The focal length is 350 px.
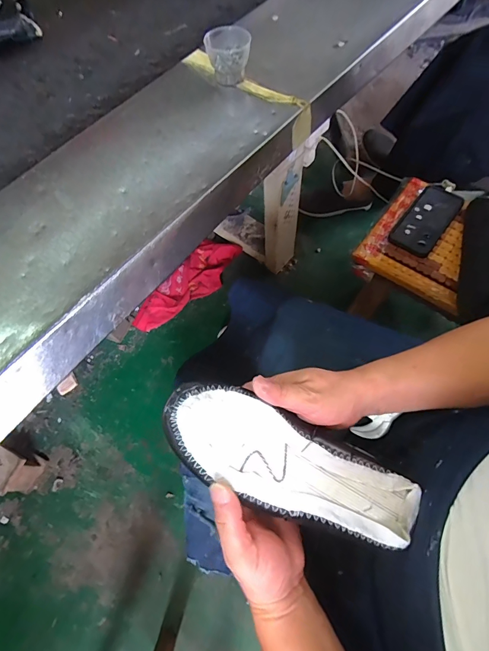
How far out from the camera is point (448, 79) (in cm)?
85.8

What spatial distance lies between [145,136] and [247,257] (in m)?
0.735

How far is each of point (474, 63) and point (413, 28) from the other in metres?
0.293

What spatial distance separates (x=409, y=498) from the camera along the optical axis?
329mm

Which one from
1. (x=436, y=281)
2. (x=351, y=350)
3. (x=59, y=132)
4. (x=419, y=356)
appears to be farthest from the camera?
(x=436, y=281)

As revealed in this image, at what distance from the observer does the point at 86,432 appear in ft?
3.408

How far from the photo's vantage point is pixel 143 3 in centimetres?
72.1

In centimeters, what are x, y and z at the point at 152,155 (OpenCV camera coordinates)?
(-12.4, -22.9, 47.4)

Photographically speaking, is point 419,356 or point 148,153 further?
point 148,153

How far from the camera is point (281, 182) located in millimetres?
843

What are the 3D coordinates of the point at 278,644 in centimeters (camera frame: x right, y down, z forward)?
(2.7, 25.8, 28.5)

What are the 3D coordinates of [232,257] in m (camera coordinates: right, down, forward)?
(-0.040, -0.235, 1.207)

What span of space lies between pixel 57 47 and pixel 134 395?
843mm

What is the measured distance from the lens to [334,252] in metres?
1.300

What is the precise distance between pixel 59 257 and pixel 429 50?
2147mm

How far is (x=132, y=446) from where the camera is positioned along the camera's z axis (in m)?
1.011

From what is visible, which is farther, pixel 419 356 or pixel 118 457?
pixel 118 457

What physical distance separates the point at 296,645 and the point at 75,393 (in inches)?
38.63

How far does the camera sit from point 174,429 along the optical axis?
317 millimetres

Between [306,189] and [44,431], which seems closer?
[44,431]

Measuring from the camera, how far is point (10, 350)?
1.213 ft

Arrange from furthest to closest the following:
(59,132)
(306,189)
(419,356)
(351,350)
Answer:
(306,189)
(59,132)
(351,350)
(419,356)

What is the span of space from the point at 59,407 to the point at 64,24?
94.8 centimetres
